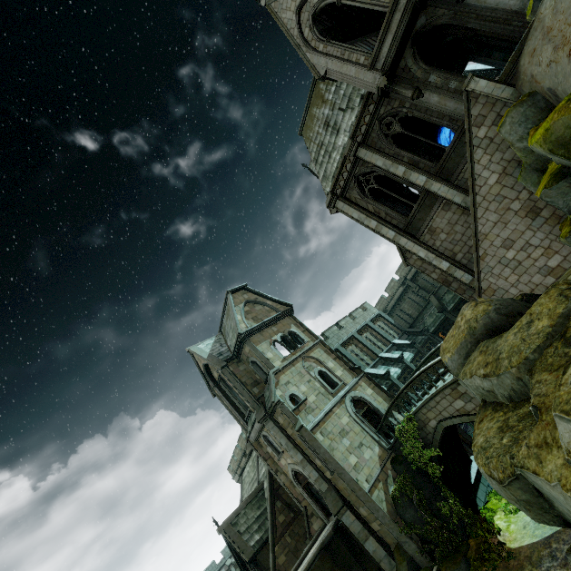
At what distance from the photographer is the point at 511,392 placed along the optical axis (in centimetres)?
580

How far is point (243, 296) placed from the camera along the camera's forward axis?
27.1 meters

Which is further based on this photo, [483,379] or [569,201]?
[569,201]

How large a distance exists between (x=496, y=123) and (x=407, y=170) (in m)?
4.77

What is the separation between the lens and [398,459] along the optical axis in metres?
18.4

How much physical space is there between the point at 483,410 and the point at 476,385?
571 mm

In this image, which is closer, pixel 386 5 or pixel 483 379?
pixel 483 379

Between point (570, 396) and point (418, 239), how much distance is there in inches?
586

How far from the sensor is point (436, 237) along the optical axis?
16.2 m

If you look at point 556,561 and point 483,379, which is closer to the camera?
point 483,379

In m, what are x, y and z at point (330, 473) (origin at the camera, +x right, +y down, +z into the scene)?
(2.93, 12.12, 18.70)

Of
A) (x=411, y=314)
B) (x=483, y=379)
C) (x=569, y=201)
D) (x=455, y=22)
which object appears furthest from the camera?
(x=411, y=314)

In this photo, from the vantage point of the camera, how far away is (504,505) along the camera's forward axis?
52.5ft

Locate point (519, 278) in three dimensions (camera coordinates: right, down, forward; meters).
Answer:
(9.97, -0.30, 12.31)

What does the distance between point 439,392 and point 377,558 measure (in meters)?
10.1

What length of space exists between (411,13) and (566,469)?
18.2 m

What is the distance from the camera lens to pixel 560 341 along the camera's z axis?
4.95 m

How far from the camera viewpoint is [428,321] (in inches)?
1298

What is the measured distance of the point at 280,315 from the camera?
26.5m

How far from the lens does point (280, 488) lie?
2500 cm

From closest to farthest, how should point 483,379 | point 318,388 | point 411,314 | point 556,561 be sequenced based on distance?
1. point 483,379
2. point 556,561
3. point 318,388
4. point 411,314

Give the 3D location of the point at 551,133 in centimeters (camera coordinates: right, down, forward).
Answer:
(735, -418, 798)

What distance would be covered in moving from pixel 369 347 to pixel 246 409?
1406 cm
